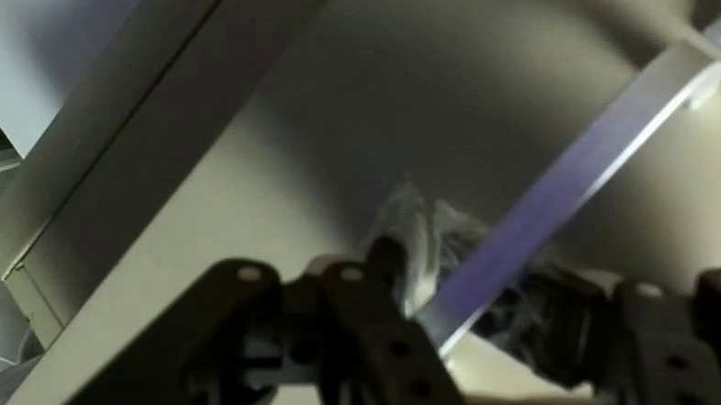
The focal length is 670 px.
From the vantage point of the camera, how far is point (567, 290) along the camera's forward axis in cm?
13.2

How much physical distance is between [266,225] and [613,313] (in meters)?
0.127

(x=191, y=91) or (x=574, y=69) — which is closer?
(x=574, y=69)

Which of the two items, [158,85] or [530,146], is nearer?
[530,146]

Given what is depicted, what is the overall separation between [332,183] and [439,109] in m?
0.041

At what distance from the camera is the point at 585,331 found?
107mm

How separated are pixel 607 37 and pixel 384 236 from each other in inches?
3.38

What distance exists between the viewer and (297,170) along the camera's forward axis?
22.2 centimetres

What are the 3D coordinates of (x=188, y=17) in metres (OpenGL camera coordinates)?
(-0.080, 0.086, -0.305)

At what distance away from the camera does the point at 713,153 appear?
0.574 ft

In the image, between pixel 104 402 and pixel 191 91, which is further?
pixel 191 91

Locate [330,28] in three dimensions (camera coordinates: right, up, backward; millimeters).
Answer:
(-10, 58, -222)

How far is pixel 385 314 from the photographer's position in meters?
0.111

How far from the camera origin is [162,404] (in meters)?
0.090

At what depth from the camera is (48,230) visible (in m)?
0.319

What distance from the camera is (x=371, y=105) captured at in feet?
0.700

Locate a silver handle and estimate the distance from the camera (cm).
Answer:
(570, 174), 13.9 cm

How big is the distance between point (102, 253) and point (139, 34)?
0.351ft
